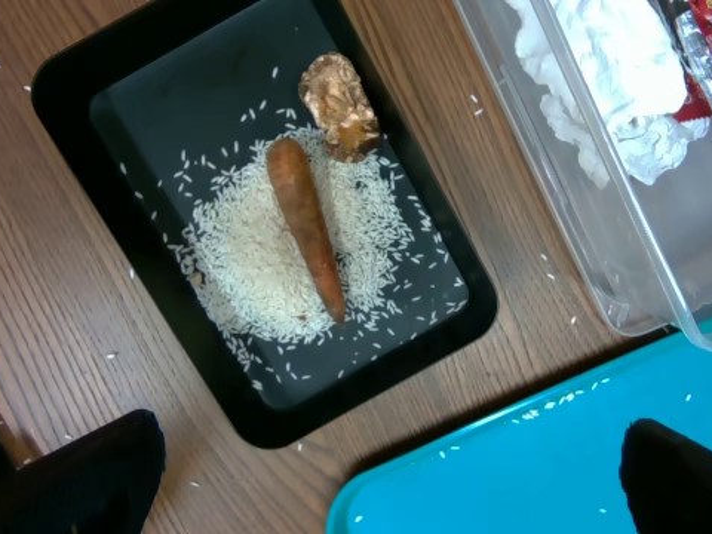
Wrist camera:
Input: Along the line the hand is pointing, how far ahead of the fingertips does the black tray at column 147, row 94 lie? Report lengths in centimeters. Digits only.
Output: 25.9
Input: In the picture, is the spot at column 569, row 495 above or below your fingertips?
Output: below
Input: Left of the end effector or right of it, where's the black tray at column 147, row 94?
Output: left
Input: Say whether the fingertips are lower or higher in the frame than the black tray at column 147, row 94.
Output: lower
